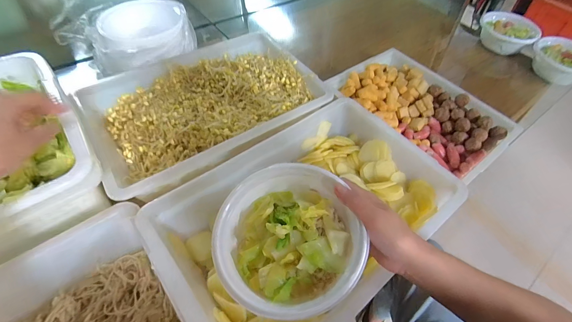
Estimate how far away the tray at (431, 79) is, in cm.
57.2
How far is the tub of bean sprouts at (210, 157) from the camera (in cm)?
55.5
